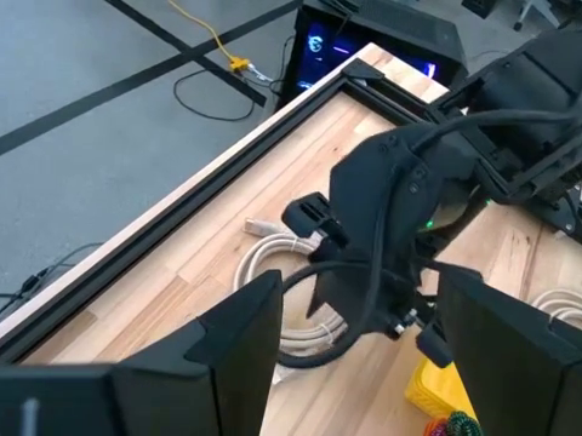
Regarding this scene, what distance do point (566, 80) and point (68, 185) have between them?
1550 mm

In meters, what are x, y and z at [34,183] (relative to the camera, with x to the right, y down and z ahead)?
(-0.876, -0.118, 1.429)

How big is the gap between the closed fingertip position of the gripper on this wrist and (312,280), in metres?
0.342

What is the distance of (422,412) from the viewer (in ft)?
1.254

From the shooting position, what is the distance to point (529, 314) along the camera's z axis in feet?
0.234

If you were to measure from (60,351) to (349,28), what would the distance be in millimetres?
1141

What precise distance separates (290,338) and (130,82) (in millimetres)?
1744

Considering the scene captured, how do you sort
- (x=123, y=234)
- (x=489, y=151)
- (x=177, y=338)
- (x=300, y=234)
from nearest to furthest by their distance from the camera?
(x=177, y=338) → (x=489, y=151) → (x=300, y=234) → (x=123, y=234)

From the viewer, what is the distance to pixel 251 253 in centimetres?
44.6

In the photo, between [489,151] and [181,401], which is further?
[489,151]

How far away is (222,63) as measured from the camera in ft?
6.674

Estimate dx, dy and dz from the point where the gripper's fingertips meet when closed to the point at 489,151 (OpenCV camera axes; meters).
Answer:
(0.095, -0.059, 0.111)

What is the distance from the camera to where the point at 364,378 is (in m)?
0.393

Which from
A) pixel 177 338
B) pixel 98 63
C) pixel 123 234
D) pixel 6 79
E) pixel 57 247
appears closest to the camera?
pixel 177 338

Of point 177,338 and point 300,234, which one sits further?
point 300,234

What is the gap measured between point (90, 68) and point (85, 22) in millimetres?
347

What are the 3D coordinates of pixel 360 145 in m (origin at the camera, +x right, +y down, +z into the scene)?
(0.040, -0.041, 0.219)

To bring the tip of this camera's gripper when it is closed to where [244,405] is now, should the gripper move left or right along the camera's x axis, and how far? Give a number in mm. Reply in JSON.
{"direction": "left", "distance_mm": 29}

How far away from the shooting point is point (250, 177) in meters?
0.514

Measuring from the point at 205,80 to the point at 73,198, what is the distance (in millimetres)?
853

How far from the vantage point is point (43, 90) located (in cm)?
168.3

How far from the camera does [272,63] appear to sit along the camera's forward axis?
2.138 meters

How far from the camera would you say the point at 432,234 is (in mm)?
268

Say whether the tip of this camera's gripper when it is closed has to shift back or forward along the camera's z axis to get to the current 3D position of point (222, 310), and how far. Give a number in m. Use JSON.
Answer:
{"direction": "back", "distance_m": 0.027}

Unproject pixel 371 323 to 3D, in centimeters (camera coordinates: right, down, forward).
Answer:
(5.4, 7.0, 25.6)

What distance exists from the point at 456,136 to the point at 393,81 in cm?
54.1
